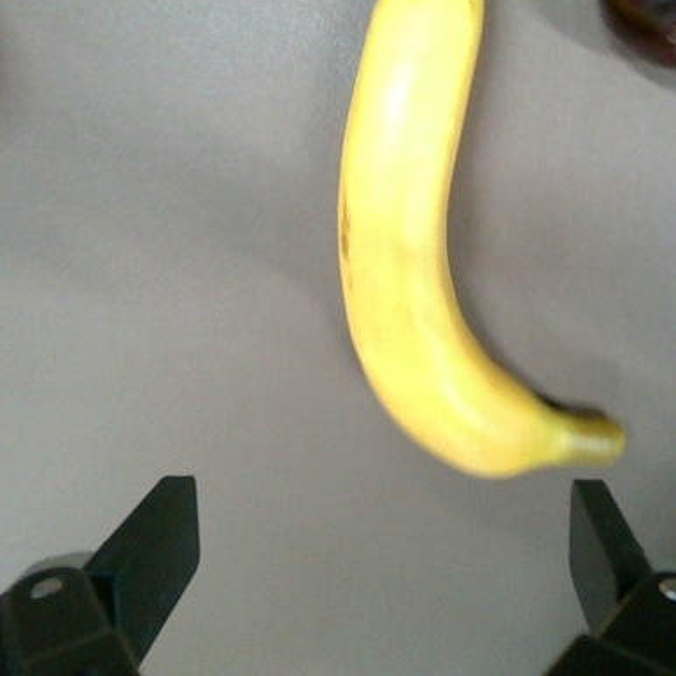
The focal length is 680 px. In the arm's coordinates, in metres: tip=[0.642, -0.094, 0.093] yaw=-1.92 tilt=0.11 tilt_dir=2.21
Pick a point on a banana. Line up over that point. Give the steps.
Banana: pixel (438, 382)
Going straight down, the gripper lands at: (407, 411)
Error right in the image ~ 0.011 m
Error up in the image ~ 0.010 m
Image right, in the arm's axes = (cos(yaw), sin(yaw)) = (cos(-1.92), sin(-1.92)) = (-0.342, -0.940)
Image up, in the arm's axes = (-sin(yaw), cos(yaw)) = (0.940, -0.342)
Move = error right * image right + error up * image up = 0.011 * (-0.342, -0.940) + 0.010 * (0.940, -0.342) = (0.006, -0.014) m
Target = tip + move = (0.642, -0.094) + (0.006, -0.014) = (0.648, -0.108) m
Distance to move = sqrt(0.006**2 + (-0.014)**2) = 0.015 m
Already lined up (within 0.02 m)? 0.015 < 0.02, so yes
